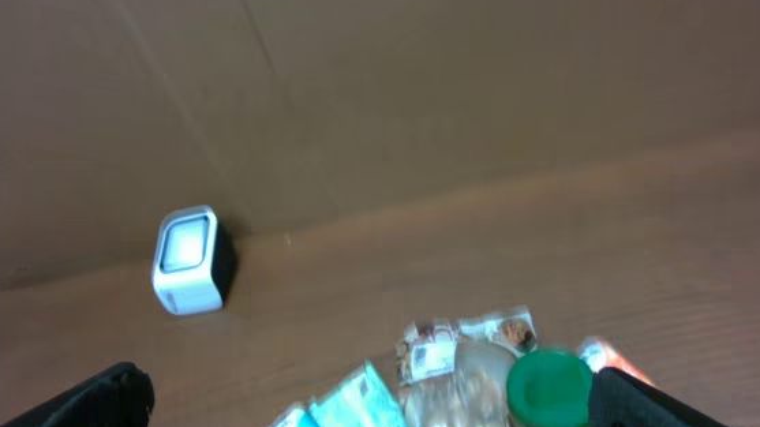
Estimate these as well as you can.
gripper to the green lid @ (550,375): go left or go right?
right
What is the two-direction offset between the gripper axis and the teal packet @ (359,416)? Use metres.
0.019 metres left; 0.258 metres down
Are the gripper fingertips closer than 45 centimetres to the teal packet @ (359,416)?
yes
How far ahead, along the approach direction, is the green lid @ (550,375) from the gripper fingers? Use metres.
0.183 metres
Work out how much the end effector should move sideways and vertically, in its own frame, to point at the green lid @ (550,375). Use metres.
0.127 metres right; 0.164 metres down
